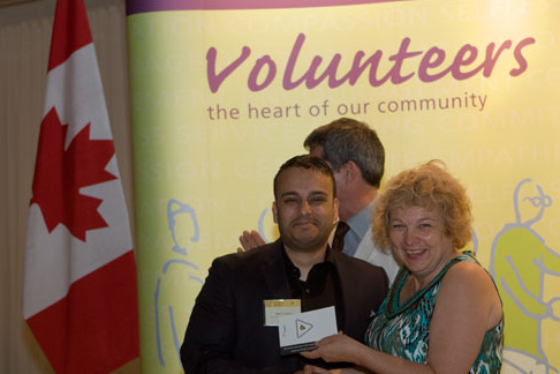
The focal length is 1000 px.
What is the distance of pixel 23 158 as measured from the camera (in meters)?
6.66

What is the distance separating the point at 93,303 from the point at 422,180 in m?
2.01

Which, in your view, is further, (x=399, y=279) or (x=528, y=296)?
(x=528, y=296)

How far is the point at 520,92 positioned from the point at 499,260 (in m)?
0.64

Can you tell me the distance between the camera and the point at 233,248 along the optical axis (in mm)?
3903

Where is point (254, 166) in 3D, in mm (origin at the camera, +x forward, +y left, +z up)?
(3927, 101, 78)

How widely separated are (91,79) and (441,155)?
1.44 metres

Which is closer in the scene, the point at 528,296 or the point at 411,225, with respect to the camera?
the point at 411,225

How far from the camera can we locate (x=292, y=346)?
91.3 inches

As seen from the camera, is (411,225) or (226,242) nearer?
(411,225)

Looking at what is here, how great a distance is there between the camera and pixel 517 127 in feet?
12.4

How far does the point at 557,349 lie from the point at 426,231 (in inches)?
63.4

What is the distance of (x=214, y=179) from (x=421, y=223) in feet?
5.51

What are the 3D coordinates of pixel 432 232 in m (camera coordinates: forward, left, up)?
(2.33, -0.36, -0.11)

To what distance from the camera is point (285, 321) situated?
7.62 ft

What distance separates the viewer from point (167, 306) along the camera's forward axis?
3.86 meters

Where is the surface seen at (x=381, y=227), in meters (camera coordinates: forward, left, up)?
(2.47, -0.25, -0.10)

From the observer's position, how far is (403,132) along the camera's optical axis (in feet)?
12.8

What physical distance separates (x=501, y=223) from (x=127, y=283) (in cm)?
149

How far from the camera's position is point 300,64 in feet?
13.0

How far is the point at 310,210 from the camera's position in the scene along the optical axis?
7.93ft
